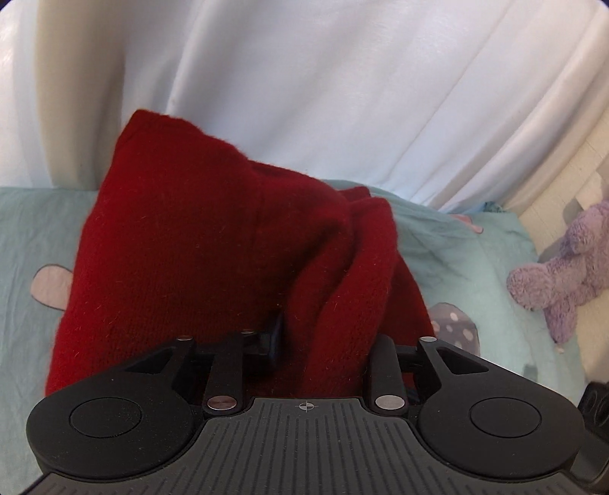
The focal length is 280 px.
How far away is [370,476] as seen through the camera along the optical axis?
39 millimetres

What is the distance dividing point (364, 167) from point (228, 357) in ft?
1.262

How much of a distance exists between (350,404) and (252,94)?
29.2 centimetres

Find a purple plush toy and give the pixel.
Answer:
(563, 274)

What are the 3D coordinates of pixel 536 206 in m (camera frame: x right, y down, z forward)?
(0.549, -0.111, 0.514)

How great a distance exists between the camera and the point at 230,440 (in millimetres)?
48

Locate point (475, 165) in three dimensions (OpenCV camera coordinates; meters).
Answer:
(0.310, -0.159, 0.441)

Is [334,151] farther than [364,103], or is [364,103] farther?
[334,151]

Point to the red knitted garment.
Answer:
[213,244]

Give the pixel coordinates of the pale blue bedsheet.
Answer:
(23, 244)

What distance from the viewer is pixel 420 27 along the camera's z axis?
22.8 cm

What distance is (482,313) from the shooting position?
314 mm

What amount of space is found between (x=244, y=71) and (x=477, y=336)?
0.385 metres

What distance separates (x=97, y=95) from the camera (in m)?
0.185

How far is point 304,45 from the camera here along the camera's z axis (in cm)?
22.9

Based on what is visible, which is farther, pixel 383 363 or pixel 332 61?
pixel 332 61

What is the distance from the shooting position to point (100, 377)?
2.35 inches

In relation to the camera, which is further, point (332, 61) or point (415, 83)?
point (415, 83)

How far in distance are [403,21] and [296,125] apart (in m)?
0.181

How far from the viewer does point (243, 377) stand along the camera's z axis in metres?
0.072
